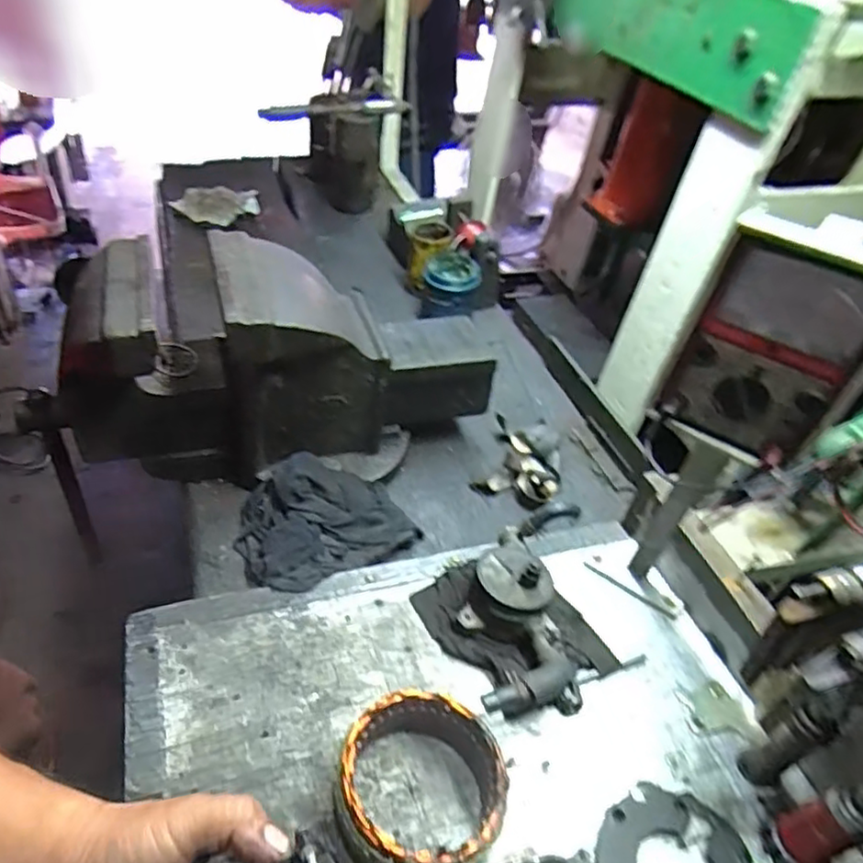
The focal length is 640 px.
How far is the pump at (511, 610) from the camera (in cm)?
64.6
